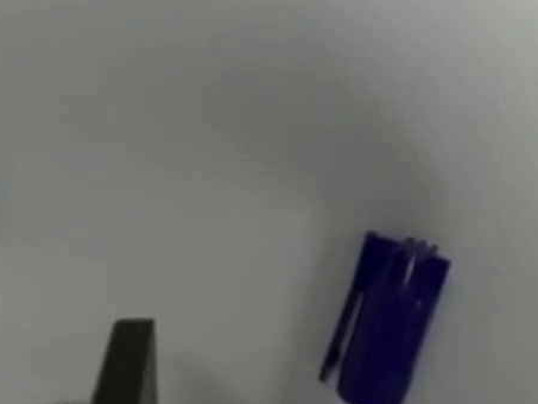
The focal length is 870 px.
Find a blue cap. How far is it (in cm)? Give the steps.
Pixel: (403, 269)
Edges: (343, 309), (423, 336)
Span in pixels = sqrt((423 - 343)^2 + (336 - 309)^2) = 84 px
Actual span ≈ 1.9 cm
Distance = focal length * actual span / span in pixels = 870 * 1.9 / 84 = 19.7 cm
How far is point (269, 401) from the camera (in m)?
0.206
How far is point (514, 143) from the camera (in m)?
0.183
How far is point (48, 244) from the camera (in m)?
0.199
